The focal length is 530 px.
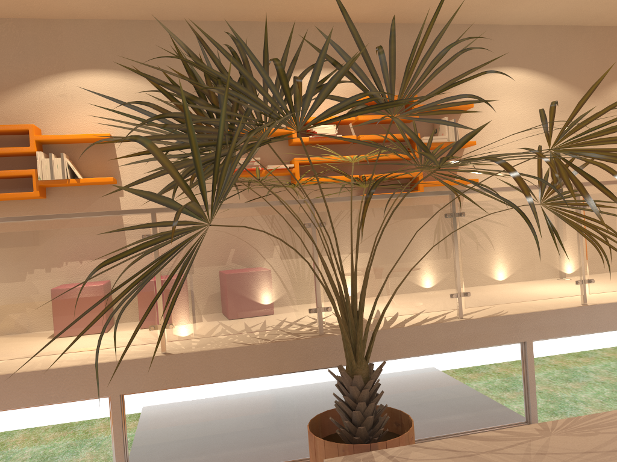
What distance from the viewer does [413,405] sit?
3.62 m

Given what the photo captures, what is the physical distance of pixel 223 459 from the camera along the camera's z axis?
11.0ft

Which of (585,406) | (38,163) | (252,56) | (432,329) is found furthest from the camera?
(38,163)

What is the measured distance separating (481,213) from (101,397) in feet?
9.01

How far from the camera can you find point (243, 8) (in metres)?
4.54

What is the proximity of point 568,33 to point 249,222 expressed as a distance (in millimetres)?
4238

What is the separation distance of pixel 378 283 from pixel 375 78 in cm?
161

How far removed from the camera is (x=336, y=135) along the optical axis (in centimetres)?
474

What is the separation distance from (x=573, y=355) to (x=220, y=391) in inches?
100

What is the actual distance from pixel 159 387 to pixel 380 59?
228 cm

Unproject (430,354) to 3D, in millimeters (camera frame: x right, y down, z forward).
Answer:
(834, 847, 3654)

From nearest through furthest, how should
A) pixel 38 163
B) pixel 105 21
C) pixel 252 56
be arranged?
pixel 252 56
pixel 38 163
pixel 105 21

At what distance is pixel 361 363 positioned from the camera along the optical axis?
2.81m

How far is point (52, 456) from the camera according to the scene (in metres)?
3.14

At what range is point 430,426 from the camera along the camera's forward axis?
144 inches

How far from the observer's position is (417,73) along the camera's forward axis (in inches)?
91.9

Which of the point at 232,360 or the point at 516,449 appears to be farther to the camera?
the point at 232,360

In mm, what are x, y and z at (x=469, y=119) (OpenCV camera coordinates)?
(1594, -1105, 5284)

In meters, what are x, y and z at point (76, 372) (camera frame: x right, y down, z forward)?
(-1.36, 0.83, 3.13)

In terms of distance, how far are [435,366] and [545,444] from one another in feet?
4.06

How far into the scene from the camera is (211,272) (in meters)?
3.33

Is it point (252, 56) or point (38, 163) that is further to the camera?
point (38, 163)

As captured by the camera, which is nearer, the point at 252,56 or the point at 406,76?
the point at 252,56
